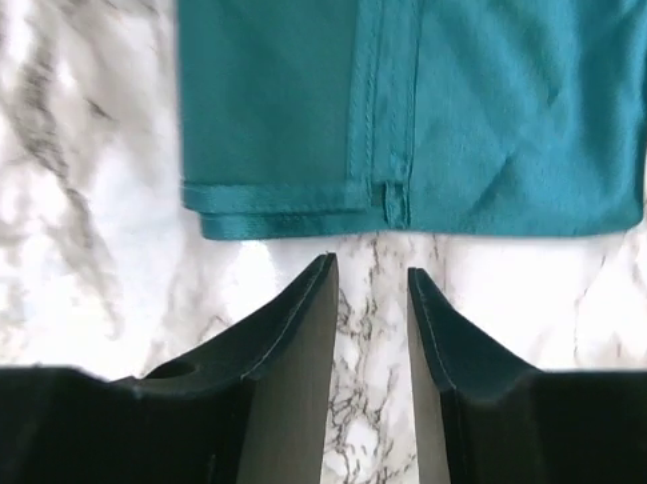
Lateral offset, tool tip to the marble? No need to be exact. About 10 centimeters left.
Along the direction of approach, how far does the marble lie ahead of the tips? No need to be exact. Looks like 2 centimeters.
